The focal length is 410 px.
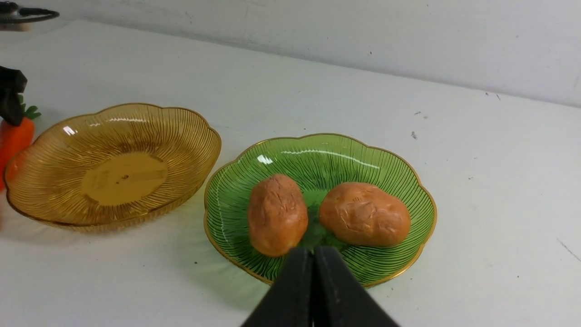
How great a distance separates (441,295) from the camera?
39.0 cm

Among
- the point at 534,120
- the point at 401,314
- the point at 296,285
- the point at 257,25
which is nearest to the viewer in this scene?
the point at 296,285

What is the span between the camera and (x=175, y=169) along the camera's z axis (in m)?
0.527

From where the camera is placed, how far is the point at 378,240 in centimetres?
40.2

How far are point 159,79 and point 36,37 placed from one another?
0.366 metres

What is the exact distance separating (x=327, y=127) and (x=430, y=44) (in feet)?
0.834

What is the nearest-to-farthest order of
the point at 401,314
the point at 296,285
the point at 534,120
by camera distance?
the point at 296,285, the point at 401,314, the point at 534,120

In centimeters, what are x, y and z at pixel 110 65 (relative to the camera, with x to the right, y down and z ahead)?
(-35.4, -19.7, 77.5)

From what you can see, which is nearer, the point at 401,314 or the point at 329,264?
the point at 329,264

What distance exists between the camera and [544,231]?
0.454m

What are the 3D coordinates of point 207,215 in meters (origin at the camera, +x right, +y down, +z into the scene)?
(-0.093, 0.045, 0.416)

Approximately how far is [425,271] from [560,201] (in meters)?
0.211

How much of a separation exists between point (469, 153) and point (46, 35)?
2.909 feet

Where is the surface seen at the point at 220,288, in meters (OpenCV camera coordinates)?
(-0.075, 0.111, 0.392)

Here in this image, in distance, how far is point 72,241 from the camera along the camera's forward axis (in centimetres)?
43.7

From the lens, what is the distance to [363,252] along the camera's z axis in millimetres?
416

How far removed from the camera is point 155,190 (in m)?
0.498

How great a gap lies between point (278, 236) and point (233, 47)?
0.585 m

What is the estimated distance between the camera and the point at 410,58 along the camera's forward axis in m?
0.740

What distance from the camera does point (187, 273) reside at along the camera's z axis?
40.5 cm

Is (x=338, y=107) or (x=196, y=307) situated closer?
(x=196, y=307)

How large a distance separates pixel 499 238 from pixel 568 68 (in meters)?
0.371

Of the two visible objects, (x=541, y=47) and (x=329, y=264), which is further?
(x=541, y=47)
